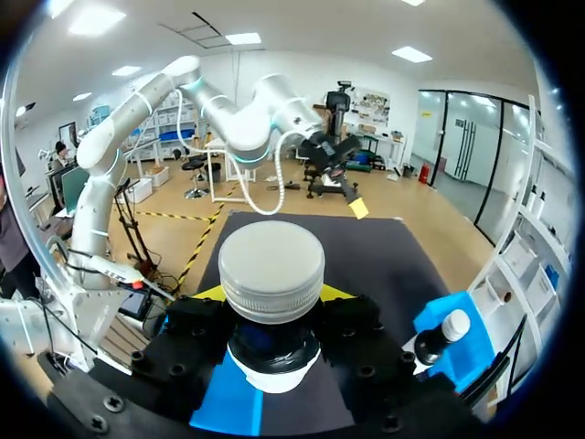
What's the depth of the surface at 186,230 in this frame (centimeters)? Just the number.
172.3
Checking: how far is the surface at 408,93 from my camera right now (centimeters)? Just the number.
323.8
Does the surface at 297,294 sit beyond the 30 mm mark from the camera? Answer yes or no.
Yes.
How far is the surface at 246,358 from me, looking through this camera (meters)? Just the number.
0.081
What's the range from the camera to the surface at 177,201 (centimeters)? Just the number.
220.2
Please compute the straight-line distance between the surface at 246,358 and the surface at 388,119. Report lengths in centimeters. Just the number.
495.9
